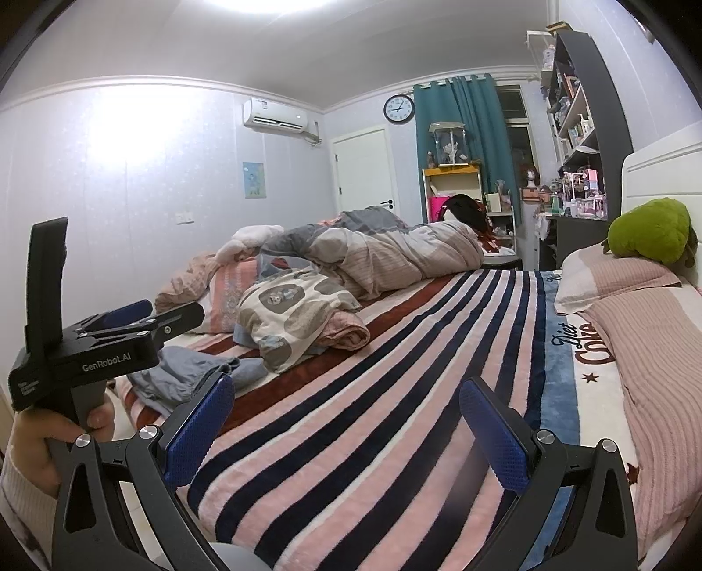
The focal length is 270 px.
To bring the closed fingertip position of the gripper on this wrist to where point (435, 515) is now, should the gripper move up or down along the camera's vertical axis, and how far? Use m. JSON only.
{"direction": "down", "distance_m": 0.184}

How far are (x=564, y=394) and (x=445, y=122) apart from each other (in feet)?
9.392

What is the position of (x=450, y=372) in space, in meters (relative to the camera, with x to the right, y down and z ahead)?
(0.200, 0.138, 0.472)

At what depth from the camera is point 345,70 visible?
225.7 centimetres

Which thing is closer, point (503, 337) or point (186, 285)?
point (503, 337)

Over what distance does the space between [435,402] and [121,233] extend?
7.827ft

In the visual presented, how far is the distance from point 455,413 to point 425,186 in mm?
2860

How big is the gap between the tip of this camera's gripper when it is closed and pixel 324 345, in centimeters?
48.1

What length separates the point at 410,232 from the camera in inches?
44.25

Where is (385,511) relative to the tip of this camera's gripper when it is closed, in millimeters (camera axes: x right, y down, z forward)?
(42, 185, 88)

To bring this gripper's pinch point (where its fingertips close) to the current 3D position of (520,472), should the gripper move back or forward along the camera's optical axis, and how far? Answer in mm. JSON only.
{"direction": "back", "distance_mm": 71}

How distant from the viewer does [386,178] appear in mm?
3183

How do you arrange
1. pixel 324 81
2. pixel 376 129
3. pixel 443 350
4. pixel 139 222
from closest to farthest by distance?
pixel 443 350 → pixel 139 222 → pixel 324 81 → pixel 376 129

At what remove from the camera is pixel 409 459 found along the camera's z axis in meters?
0.289

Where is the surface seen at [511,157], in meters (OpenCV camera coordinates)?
(1.747, -1.485, 2.140)

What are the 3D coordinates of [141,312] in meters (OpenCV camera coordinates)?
(-0.208, 0.014, 0.220)

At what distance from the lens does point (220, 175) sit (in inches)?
90.15

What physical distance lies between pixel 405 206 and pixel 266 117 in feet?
6.523

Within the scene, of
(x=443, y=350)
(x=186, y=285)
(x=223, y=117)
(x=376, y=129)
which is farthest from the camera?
(x=376, y=129)

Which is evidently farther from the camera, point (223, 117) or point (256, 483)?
point (223, 117)

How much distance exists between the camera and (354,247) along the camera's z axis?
0.924 meters

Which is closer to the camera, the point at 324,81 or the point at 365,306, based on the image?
the point at 365,306

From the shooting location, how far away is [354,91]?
278.8 cm

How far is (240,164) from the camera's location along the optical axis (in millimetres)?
2457

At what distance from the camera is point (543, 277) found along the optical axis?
97.1cm

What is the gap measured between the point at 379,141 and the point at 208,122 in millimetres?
2105

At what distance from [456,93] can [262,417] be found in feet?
11.205
